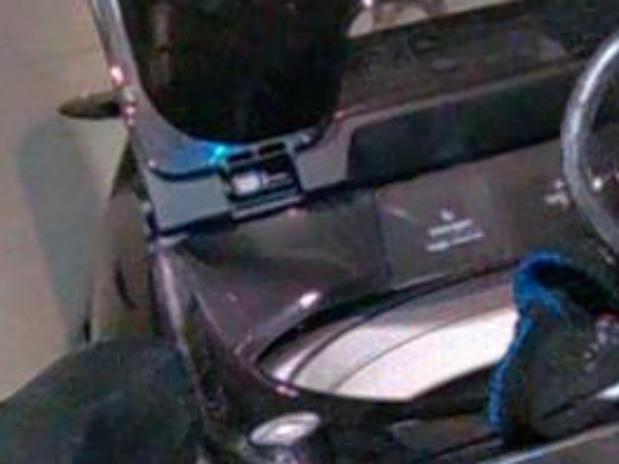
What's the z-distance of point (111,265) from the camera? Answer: 48.0 cm.
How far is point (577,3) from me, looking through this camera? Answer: 65.5 cm.
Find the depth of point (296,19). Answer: 57.7 cm.
